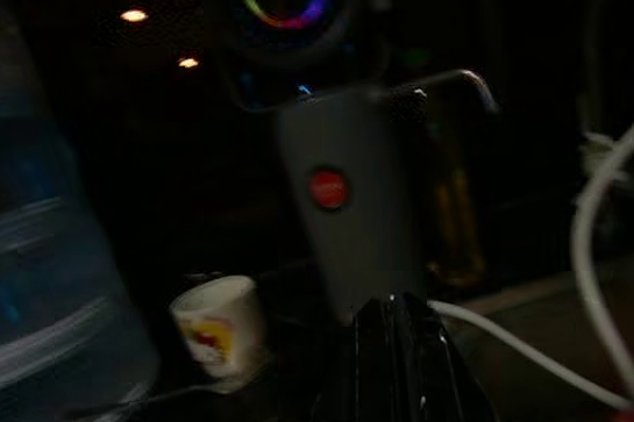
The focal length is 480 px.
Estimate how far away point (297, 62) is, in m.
0.422
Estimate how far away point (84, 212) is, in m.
0.448
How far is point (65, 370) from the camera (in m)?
0.416
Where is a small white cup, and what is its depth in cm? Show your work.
Position in the image: (219, 316)
Edges: (189, 349), (262, 314)
Apparent size = √((262 - 189)² + (349 - 314)²) = 81 px
Actual size ≈ 7.8 cm
Distance from the camera = focal length · actual size / apparent size = 480 · 7.8 / 81 = 46.2 cm
